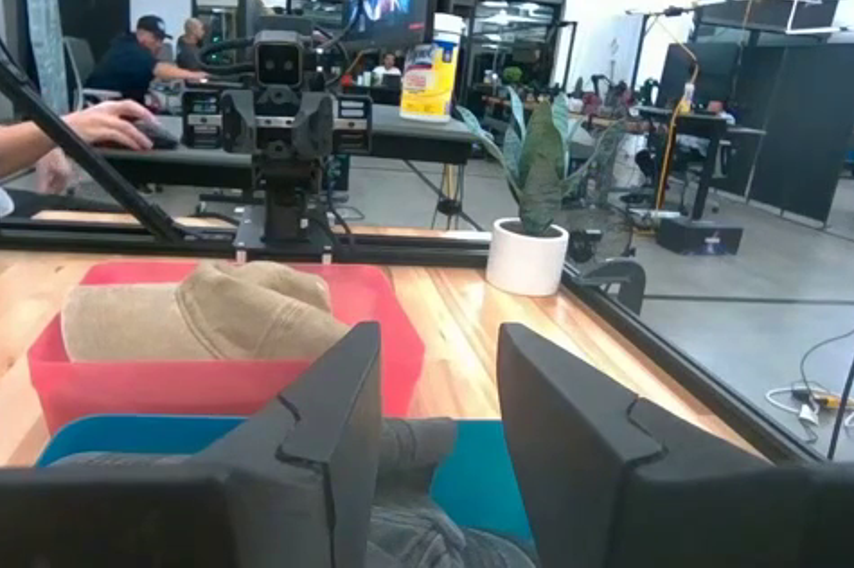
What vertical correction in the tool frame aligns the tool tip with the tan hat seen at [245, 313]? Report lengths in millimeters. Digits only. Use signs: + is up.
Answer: -111
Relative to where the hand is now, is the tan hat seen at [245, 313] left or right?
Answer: left
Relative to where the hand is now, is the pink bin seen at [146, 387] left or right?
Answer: left
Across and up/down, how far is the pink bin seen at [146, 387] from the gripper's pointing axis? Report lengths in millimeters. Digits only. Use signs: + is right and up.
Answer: [-161, -151]
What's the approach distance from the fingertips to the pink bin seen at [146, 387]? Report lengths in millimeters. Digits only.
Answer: 209
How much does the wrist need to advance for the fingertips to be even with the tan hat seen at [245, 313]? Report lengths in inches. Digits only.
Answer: 9.0
